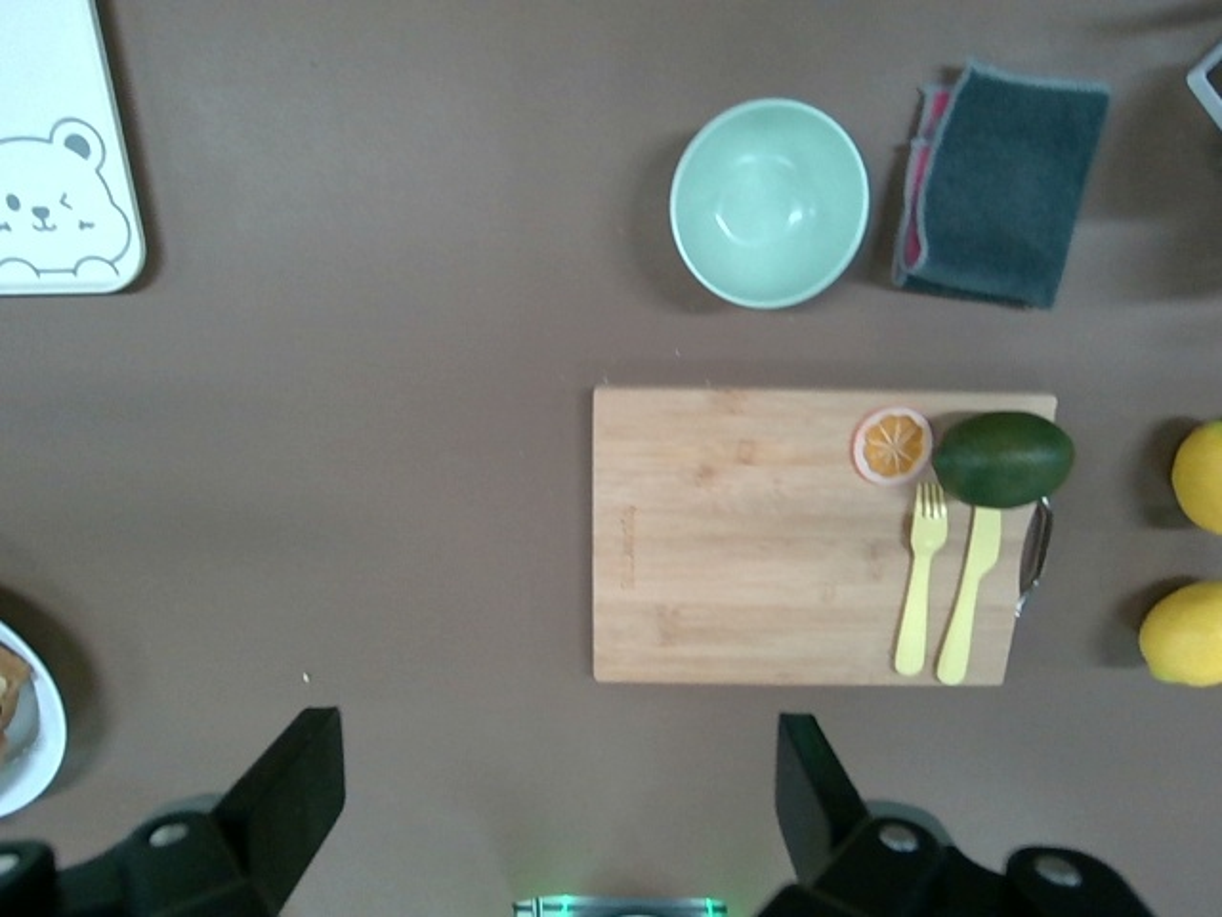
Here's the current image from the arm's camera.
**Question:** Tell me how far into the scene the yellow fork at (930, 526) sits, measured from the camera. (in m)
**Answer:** 0.54 metres

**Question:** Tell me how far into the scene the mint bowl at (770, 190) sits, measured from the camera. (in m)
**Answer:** 0.48 metres

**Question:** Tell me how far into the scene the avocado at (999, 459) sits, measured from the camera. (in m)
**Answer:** 0.47 metres

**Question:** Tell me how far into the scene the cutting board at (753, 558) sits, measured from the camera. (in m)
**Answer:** 0.56 metres

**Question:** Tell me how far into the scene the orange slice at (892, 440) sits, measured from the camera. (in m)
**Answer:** 0.53 metres

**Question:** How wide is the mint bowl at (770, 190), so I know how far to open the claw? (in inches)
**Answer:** 5 inches

